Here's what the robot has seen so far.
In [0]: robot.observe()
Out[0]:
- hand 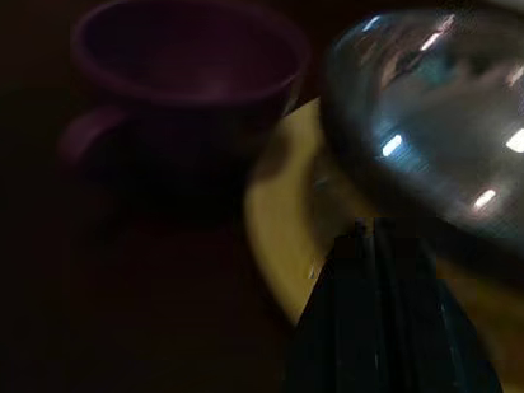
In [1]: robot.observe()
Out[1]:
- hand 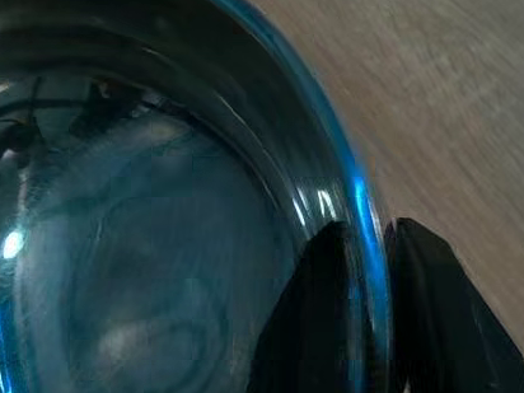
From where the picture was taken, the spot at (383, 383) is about 3.0 inches away.
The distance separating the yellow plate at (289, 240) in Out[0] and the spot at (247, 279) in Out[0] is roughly 0.9 inches.
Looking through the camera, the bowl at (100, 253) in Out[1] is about 5.7 inches away.
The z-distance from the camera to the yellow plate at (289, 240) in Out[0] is 8.5 inches.
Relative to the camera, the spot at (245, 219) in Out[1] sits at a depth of 5.2 inches.
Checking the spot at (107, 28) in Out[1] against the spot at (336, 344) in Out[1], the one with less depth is the spot at (336, 344) in Out[1].
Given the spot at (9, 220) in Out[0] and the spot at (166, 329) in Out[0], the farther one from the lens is the spot at (9, 220) in Out[0].
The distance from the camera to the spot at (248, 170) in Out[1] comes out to 5.3 inches.
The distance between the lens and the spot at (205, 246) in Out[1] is 5.2 inches.
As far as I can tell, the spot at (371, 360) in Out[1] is 3.0 inches from the camera.
